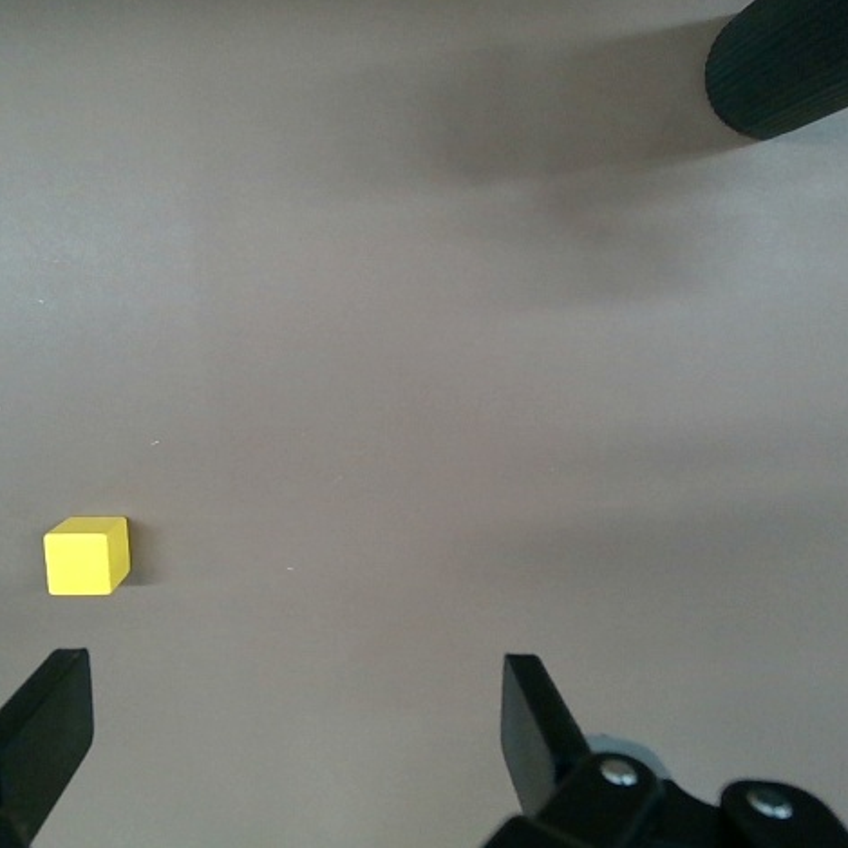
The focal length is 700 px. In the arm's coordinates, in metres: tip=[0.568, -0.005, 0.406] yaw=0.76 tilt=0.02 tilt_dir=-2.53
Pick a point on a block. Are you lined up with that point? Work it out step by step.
Block: pixel (85, 548)
Going straight down, the gripper lands at: (342, 433)
Error right in the image ≈ -0.195 m
Error up in the image ≈ -0.080 m
Image right, in the arm's axes = (cos(yaw), sin(yaw)) = (cos(0.76), sin(0.76)) = (0.725, 0.689)
Image up, in the arm's axes = (-sin(yaw), cos(yaw)) = (-0.689, 0.725)
Move = error right × image right + error up × image up = -0.195 × (0.725, 0.689) + (-0.080) × (-0.689, 0.725) = (-0.086, -0.192) m
Goal = tip + move = (0.568, -0.005) + (-0.086, -0.192) = (0.482, -0.197) m
Distance to move = √((-0.086)² + (-0.192)²) = 0.210 m
Lined up (within 0.02 m)? 0.210 ≥ 0.02, so no
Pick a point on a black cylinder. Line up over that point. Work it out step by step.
Black cylinder: pixel (812, 47)
Going straight down, the gripper lands at: (342, 433)
Error right in the image ≈ 0.275 m
Error up in the image ≈ 0.238 m
Image right, in the arm's axes = (cos(yaw), sin(yaw)) = (cos(0.76), sin(0.76)) = (0.725, 0.689)
Image up, in the arm's axes = (-sin(yaw), cos(yaw)) = (-0.689, 0.725)
Move = error right × image right + error up × image up = 0.275 × (0.725, 0.689) + 0.238 × (-0.689, 0.725) = (0.035, 0.362) m
Goal = tip + move = (0.568, -0.005) + (0.035, 0.362) = (0.603, 0.357) m
Distance to move = √(0.035² + 0.362²) = 0.364 m
Lined up before moving (within 0.02 m)? 0.364 ≥ 0.02, so no
